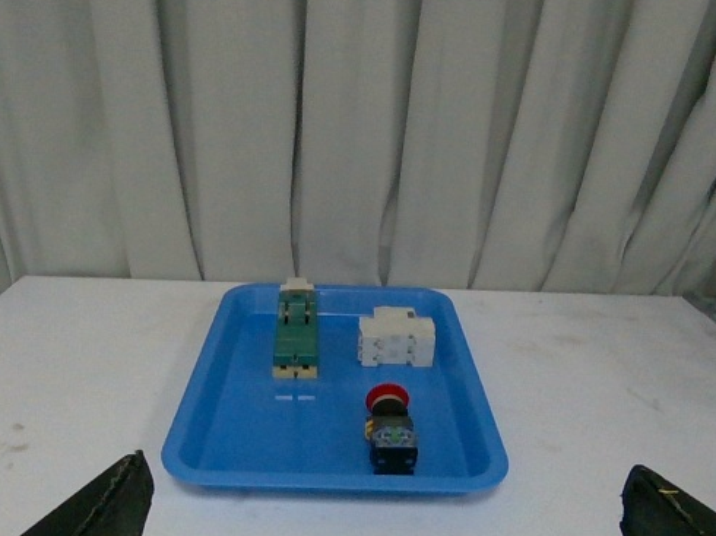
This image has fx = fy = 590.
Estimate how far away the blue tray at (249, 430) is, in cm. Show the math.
Real span ≈ 26.0 cm
Opposite edges: (187, 385), (482, 392)
Span in pixels = √((482 - 187)² + (392 - 385)²) = 295 px
Distance from the camera = focal length · real span / span in pixels = 590 · 26.0 / 295 = 52.0 cm
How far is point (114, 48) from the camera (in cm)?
61.2
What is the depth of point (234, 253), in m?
0.748
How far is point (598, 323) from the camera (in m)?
0.697
